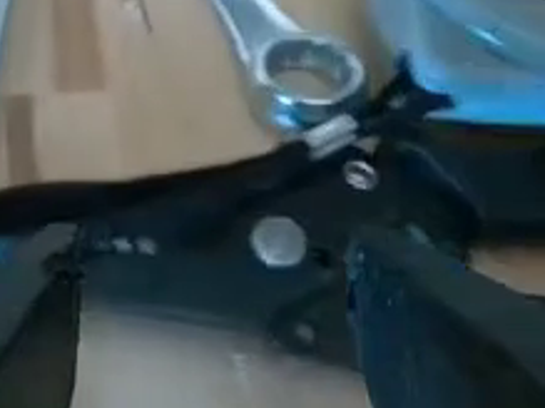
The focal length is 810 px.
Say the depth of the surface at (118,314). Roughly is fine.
0.13 meters

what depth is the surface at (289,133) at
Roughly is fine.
0.15 meters

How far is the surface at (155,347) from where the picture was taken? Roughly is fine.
0.13 meters

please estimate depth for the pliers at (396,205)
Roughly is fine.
0.14 meters

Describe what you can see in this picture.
A black metal hand tool with a round silver rivet sits in front of your dark gripper fingers, with a shiny ring-ended wrench and part of a bluish translucent item behind it on a light wooden surface.

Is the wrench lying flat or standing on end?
The wrench is lying flat.

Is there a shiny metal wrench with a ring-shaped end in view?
Yes, a shiny wrench with a ring-shaped end is in view.

